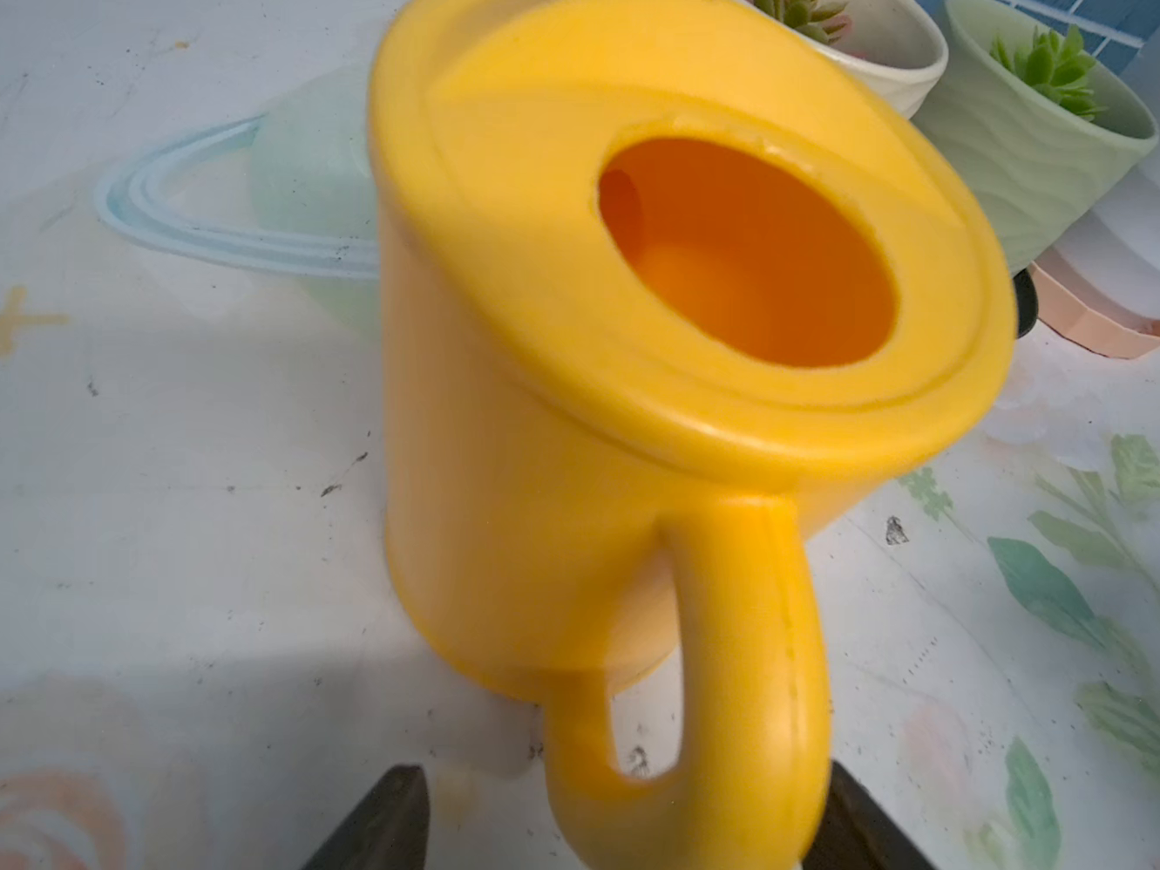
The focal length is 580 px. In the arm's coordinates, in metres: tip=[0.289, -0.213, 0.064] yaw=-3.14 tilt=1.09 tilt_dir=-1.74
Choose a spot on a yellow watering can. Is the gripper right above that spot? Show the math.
Yellow watering can: at (617, 458)
Going straight down, the gripper lands at: (613, 772)
Offset right in the picture ~ -0.016 m
Offset up in the picture ~ 0.022 m
Picture right, in the arm's axes = (cos(yaw), sin(yaw)) = (cos(-3.14), sin(-3.14)) = (-1.000, -0.002)
Picture up, in the arm's axes = (-sin(yaw), cos(yaw)) = (0.002, -1.000)
Move = offset right * picture right + offset up * picture up = -0.016 * (-1.000, -0.002) + 0.022 * (0.002, -1.000) = (0.016, -0.022) m
Goal = tip + move = (0.289, -0.213) + (0.016, -0.022) = (0.305, -0.235) m
Length of the move = sqrt(0.016**2 + (-0.022)**2) = 0.027 m
Lined up (within 0.02 m)? 0.027 >= 0.02, so no
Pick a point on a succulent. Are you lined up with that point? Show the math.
Succulent: at (1053, 63)
Going straight down, the gripper lands at: (613, 772)
Offset right in the picture ~ 0.169 m
Offset up in the picture ~ 0.237 m
Picture right, in the arm's axes = (cos(yaw), sin(yaw)) = (cos(-3.14), sin(-3.14)) = (-1.000, -0.002)
Picture up, in the arm's axes = (-sin(yaw), cos(yaw)) = (0.002, -1.000)
Move = offset right * picture right + offset up * picture up = 0.169 * (-1.000, -0.002) + 0.237 * (0.002, -1.000) = (-0.169, -0.237) m
Goal = tip + move = (0.289, -0.213) + (-0.169, -0.237) = (0.120, -0.450) m
Length of the move = sqrt((-0.169)**2 + (-0.237)**2) = 0.291 m
Lined up (within 0.02 m)? 0.291 >= 0.02, so no
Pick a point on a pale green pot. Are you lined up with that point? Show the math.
Pale green pot: at (1035, 160)
Going straight down, the gripper lands at: (613, 772)
Offset right in the picture ~ 0.162 m
Offset up in the picture ~ 0.199 m
Picture right, in the arm's axes = (cos(yaw), sin(yaw)) = (cos(-3.14), sin(-3.14)) = (-1.000, -0.002)
Picture up, in the arm's axes = (-sin(yaw), cos(yaw)) = (0.002, -1.000)
Move = offset right * picture right + offset up * picture up = 0.162 * (-1.000, -0.002) + 0.199 * (0.002, -1.000) = (-0.162, -0.199) m
Goal = tip + move = (0.289, -0.213) + (-0.162, -0.199) = (0.127, -0.412) m
Length of the move = sqrt((-0.162)**2 + (-0.199)**2) = 0.257 m
Lined up (within 0.02 m)? 0.257 >= 0.02, so no
